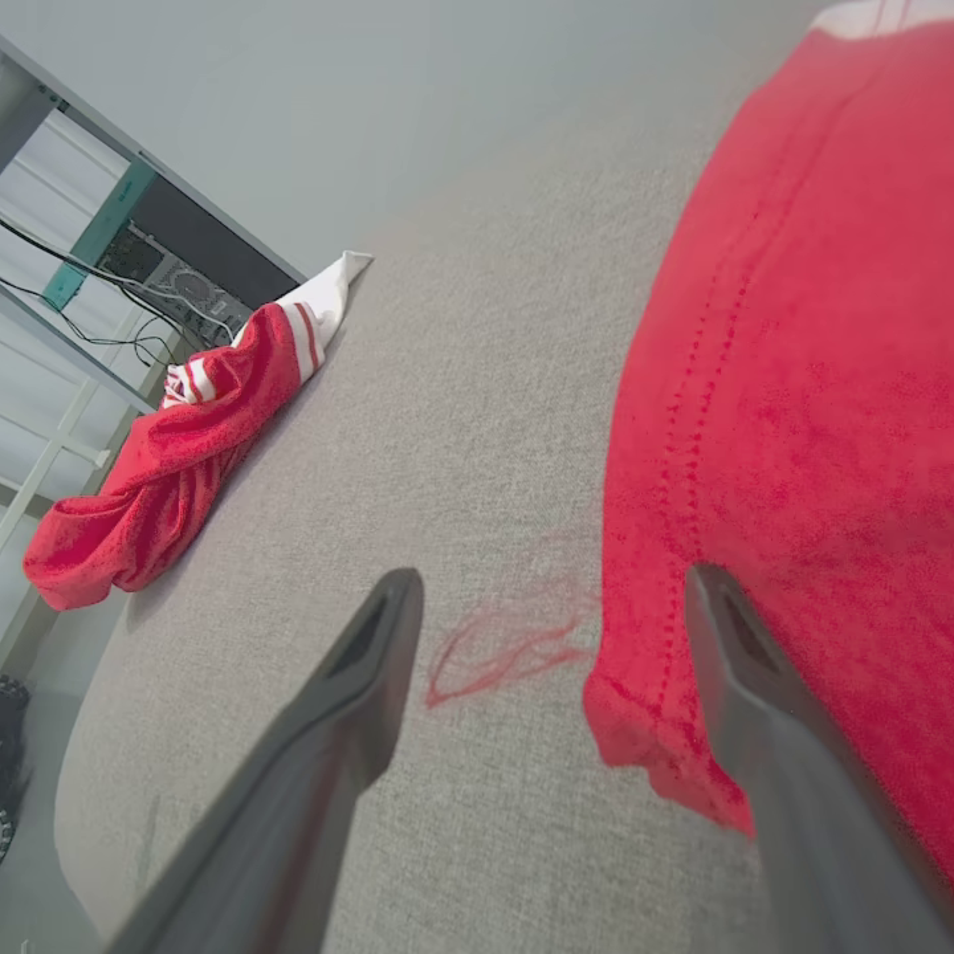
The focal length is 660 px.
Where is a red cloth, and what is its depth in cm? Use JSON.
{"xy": [113, 538], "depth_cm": 35.6}
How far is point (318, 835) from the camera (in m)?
0.068
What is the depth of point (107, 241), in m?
1.276
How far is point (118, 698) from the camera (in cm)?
34.3
